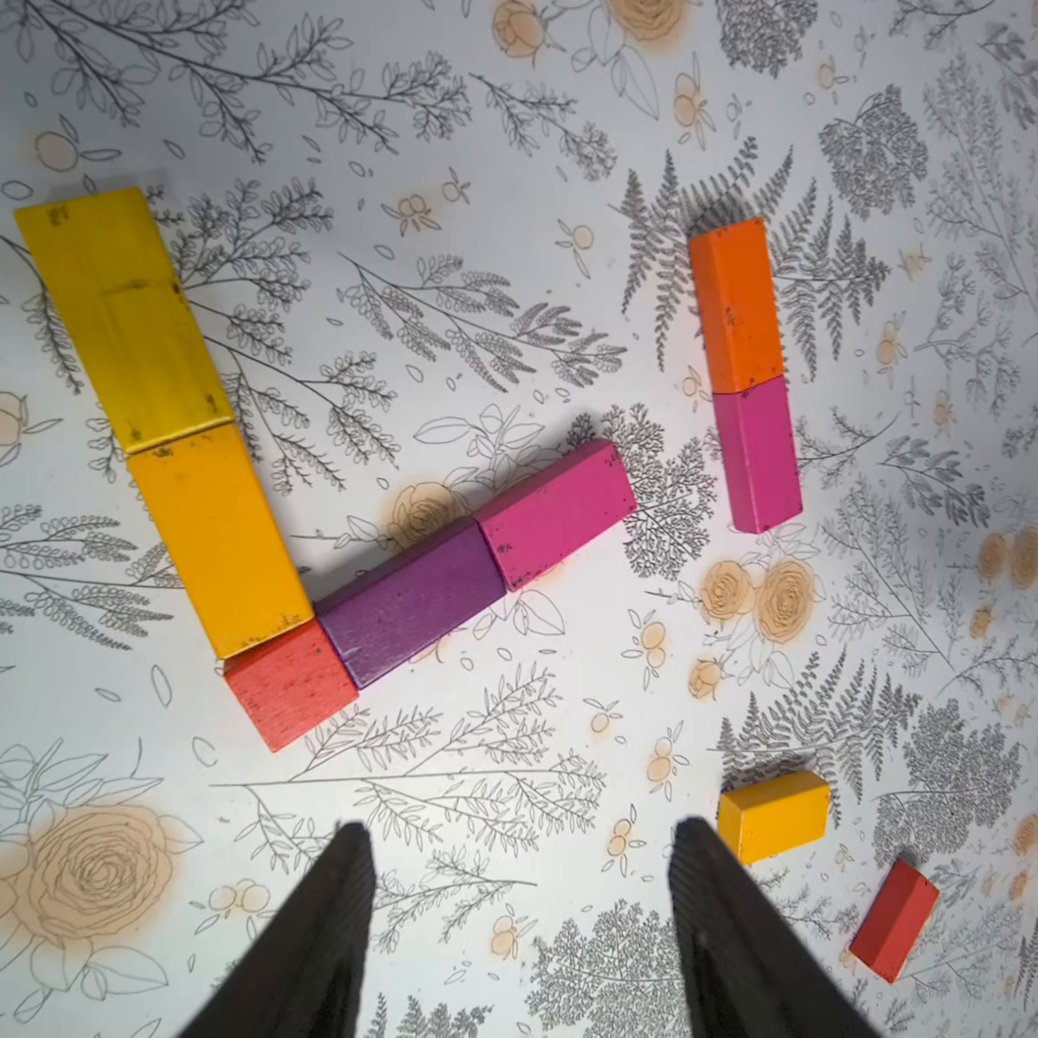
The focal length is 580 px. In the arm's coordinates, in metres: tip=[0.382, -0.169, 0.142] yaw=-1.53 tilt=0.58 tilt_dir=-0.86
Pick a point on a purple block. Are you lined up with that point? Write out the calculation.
Purple block: at (423, 592)
Spot straight below the gripper: (366, 644)
Error right in the image ≈ 0.020 m
Error up in the image ≈ 0.014 m
Image right, in the arm's axes = (cos(yaw), sin(yaw)) = (cos(-1.53), sin(-1.53)) = (0.041, -0.999)
Image up, in the arm's axes = (-sin(yaw), cos(yaw)) = (0.999, 0.041)
Move = error right · image right + error up · image up = 0.020 · (0.041, -0.999) + 0.014 · (0.999, 0.041) = (0.015, -0.019) m
Target = tip + move = (0.382, -0.169) + (0.015, -0.019) = (0.397, -0.188) m
Distance to move = √(0.015² + (-0.019)²) = 0.024 m
Lined up (within 0.02 m)? 0.024 ≥ 0.02, so no
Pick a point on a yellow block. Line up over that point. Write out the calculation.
Yellow block: at (94, 240)
Spot straight below the gripper: (366, 644)
Error right in the image ≈ -0.065 m
Error up in the image ≈ 0.110 m
Image right, in the arm's axes = (cos(yaw), sin(yaw)) = (cos(-1.53), sin(-1.53)) = (0.041, -0.999)
Image up, in the arm's axes = (-sin(yaw), cos(yaw)) = (0.999, 0.041)
Move = error right · image right + error up · image up = -0.065 · (0.041, -0.999) + 0.110 · (0.999, 0.041) = (0.107, 0.069) m
Target = tip + move = (0.382, -0.169) + (0.107, 0.069) = (0.489, -0.100) m
Distance to move = √(0.107² + 0.069²) = 0.127 m
Lined up before the move (within 0.02 m)? 0.127 ≥ 0.02, so no
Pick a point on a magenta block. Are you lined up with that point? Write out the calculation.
Magenta block: at (752, 416)
Spot straight below the gripper: (366, 644)
Error right in the image ≈ 0.162 m
Error up in the image ≈ 0.070 m
Image right, in the arm's axes = (cos(yaw), sin(yaw)) = (cos(-1.53), sin(-1.53)) = (0.041, -0.999)
Image up, in the arm's axes = (-sin(yaw), cos(yaw)) = (0.999, 0.041)
Move = error right · image right + error up · image up = 0.162 · (0.041, -0.999) + 0.070 · (0.999, 0.041) = (0.077, -0.159) m
Target = tip + move = (0.382, -0.169) + (0.077, -0.159) = (0.459, -0.328) m
Distance to move = √(0.077² + (-0.159)²) = 0.177 m
Lined up (within 0.02 m)? 0.177 ≥ 0.02, so no
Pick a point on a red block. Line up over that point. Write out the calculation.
Red block: at (901, 910)
Spot straight below the gripper: (366, 644)
Error right in the image ≈ 0.308 m
Error up in the image ≈ -0.201 m
Image right, in the arm's axes = (cos(yaw), sin(yaw)) = (cos(-1.53), sin(-1.53)) = (0.041, -0.999)
Image up, in the arm's axes = (-sin(yaw), cos(yaw)) = (0.999, 0.041)
Move = error right · image right + error up · image up = 0.308 · (0.041, -0.999) + (-0.201) · (0.999, 0.041) = (-0.188, -0.316) m
Target = tip + move = (0.382, -0.169) + (-0.188, -0.316) = (0.194, -0.485) m
Distance to move = √((-0.188)² + (-0.316)²) = 0.368 m
Lined up before the move (within 0.02 m)? 0.368 ≥ 0.02, so no
